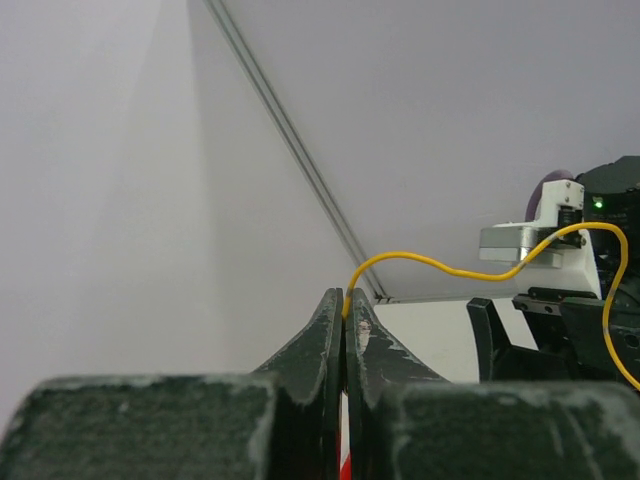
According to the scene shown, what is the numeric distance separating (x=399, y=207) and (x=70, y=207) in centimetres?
65.5

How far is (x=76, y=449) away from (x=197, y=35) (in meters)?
0.97

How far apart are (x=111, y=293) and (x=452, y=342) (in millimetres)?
646

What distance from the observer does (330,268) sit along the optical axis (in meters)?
1.08

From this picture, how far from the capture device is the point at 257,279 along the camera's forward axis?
909 mm

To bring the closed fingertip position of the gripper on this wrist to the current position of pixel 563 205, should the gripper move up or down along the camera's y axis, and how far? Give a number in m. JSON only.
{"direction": "up", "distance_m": 0.041}

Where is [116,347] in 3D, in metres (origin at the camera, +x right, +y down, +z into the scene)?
(-0.312, 0.166, 0.687)

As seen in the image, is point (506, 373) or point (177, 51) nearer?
point (506, 373)

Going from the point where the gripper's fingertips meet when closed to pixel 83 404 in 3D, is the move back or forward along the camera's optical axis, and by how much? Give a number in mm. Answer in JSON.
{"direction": "back", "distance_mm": 115}

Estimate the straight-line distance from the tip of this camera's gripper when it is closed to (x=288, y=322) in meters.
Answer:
0.83

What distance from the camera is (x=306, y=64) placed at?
2.977ft

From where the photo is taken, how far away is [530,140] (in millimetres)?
772

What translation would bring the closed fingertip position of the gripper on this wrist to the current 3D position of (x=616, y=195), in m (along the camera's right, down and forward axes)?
(0.188, -0.049, 0.123)

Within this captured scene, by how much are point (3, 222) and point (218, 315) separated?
364 mm

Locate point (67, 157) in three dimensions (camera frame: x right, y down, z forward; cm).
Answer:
(-37.3, -12.2, 66.6)

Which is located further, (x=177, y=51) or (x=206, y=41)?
(x=206, y=41)

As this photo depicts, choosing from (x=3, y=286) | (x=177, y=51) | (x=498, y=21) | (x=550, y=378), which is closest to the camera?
(x=550, y=378)

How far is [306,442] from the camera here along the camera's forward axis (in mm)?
49

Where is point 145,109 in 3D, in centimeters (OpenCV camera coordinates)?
(-29.9, -22.5, 76.6)

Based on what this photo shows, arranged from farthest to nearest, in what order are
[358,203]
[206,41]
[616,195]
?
[358,203] > [206,41] > [616,195]

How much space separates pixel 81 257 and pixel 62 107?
225 mm

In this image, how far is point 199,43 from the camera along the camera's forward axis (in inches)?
34.34

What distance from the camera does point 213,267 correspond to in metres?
0.83

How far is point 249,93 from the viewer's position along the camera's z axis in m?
0.96

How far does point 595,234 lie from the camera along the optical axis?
0.968 ft

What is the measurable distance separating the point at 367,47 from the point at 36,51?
1.759ft
